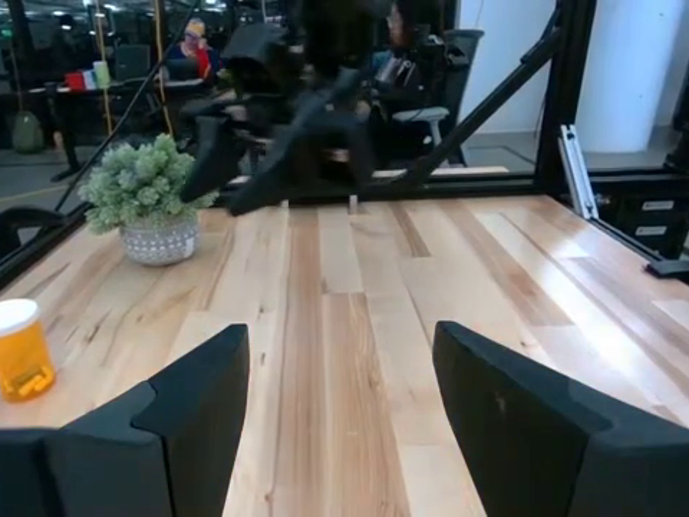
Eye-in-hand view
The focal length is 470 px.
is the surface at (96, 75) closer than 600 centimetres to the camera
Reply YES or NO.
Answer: YES
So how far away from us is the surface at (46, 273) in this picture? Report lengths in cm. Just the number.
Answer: 53
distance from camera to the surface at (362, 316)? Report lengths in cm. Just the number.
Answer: 44
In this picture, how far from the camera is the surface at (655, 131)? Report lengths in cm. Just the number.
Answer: 397
